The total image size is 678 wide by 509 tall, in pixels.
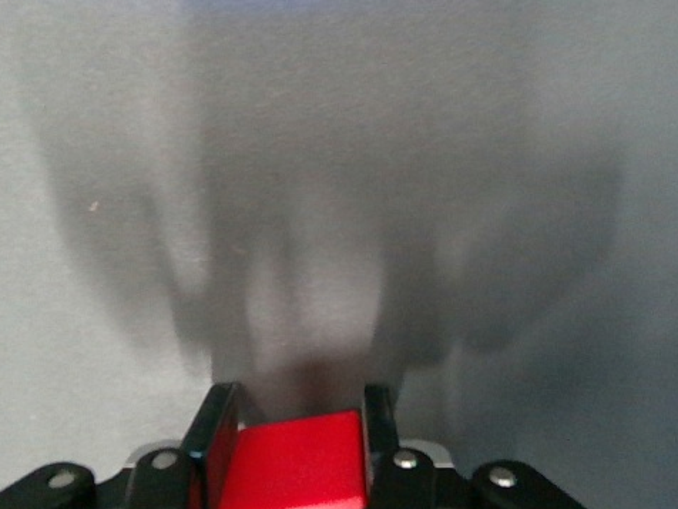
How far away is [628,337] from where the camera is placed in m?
0.158

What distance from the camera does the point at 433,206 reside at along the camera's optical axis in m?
0.138

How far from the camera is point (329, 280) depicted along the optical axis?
14.3cm

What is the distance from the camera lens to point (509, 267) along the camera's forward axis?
14.7cm

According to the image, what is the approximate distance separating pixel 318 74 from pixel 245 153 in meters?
0.025

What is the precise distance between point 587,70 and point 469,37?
0.030 meters

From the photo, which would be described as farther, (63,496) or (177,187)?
(177,187)

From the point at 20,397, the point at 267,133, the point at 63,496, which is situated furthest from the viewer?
the point at 20,397

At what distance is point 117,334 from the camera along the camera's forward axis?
14.4 centimetres

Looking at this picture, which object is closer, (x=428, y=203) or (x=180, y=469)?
(x=180, y=469)

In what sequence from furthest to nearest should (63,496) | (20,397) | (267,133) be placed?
1. (20,397)
2. (267,133)
3. (63,496)

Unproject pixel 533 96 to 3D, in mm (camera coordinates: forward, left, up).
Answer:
(130, -46, 38)

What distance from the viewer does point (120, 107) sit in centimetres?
12.3

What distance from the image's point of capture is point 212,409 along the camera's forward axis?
0.469ft

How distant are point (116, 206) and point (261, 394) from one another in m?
0.064

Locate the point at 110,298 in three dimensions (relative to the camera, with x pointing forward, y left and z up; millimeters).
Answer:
(140, 59, -11)

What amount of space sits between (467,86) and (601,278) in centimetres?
6.5

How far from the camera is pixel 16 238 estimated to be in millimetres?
132

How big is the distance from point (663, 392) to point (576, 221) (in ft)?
0.210

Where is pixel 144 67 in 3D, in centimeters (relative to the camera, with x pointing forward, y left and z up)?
(12.0, 4.3, 4.2)

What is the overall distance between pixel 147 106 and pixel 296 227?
45 mm

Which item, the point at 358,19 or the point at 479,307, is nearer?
the point at 358,19

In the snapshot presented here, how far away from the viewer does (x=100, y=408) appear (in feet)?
0.497
